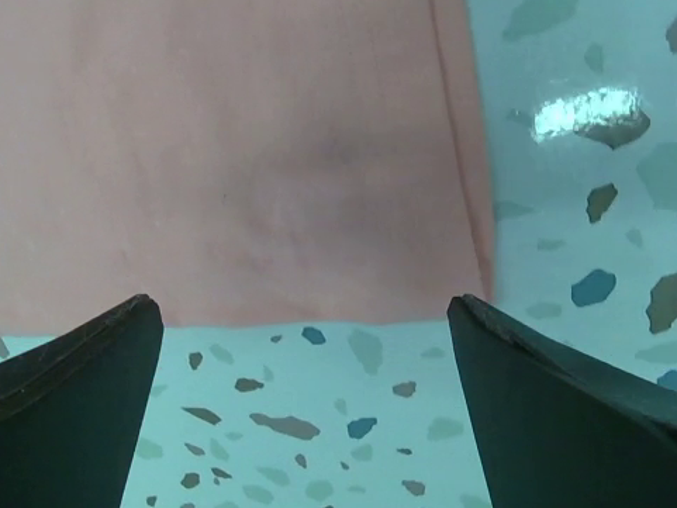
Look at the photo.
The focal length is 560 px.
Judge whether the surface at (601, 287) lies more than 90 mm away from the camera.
yes
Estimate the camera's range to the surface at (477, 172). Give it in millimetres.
179 mm
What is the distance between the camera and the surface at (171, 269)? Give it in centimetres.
21.7 cm
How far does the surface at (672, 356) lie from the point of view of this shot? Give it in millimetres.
198 mm
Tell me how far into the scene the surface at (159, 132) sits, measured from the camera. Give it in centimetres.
19.1 cm
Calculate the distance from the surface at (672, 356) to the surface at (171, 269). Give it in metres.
0.186 m
